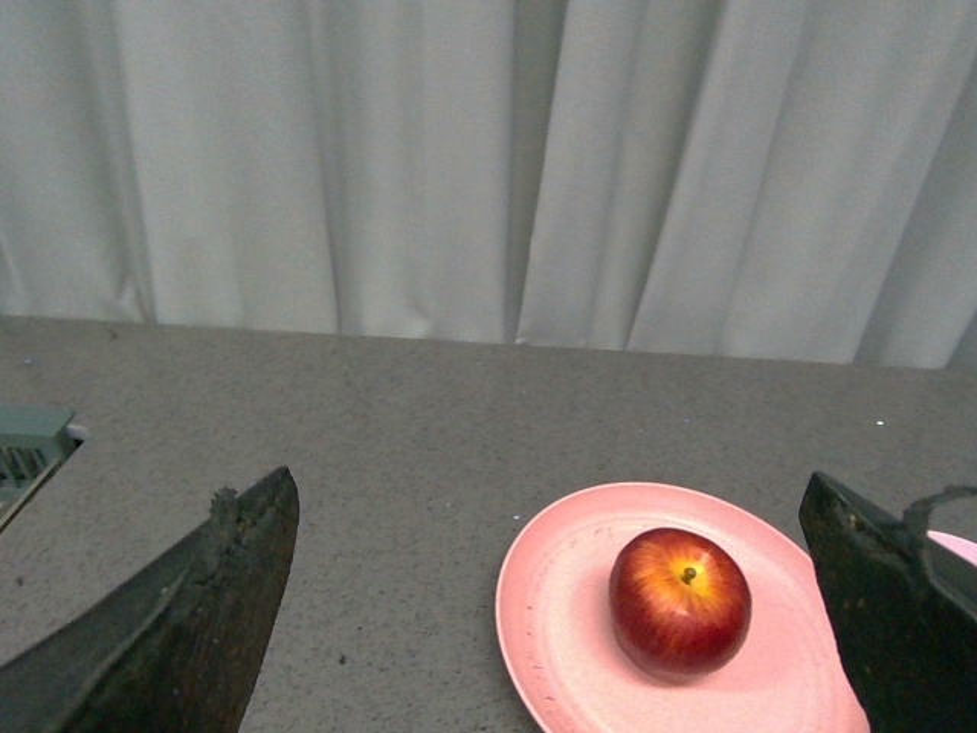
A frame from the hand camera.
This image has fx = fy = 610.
Operator: Should the hand be moved left or right to match up with the apple at 680,591?
[1] right [2] left
Robot: 1
Operator: What advance is still needed to bring the fingertips level with the plate at 785,683?
[1] 5.7 inches [2] 12.3 inches [3] 26.8 inches
Robot: 1
Operator: Would moving the gripper 2.5 inches in its pointing direction leave it still before the apple at 680,591?
[1] Yes [2] No
Robot: 1
